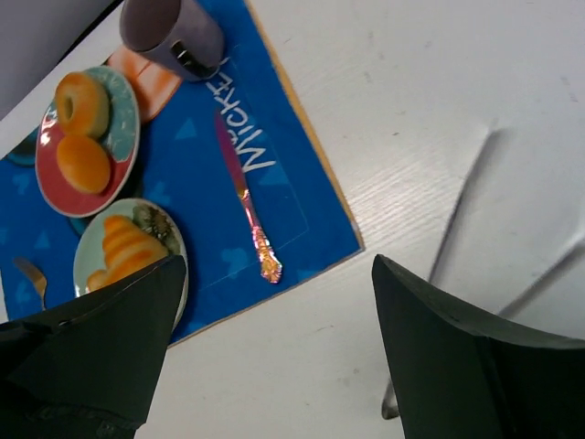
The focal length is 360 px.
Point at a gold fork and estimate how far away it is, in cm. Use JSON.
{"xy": [29, 270], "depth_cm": 56.0}
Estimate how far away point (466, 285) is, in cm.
31.4
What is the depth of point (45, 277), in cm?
54.6
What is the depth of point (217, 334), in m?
0.416
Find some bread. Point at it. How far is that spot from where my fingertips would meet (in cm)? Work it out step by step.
Where the fingertips would meet: pixel (277, 264), depth ≈ 14.9 cm
Bread: pixel (82, 101), depth ≈ 47.2 cm
Forward = object depth - fingertip depth = 47.2 - 14.9 = 32.3 cm
Right of the fingertips ≈ -27.4 cm
Down from the fingertips ≈ -18.2 cm
Distance = √(forward² + right² + down²) = √(32.3² + (-27.4)² + (-18.2)²) = 46.1 cm
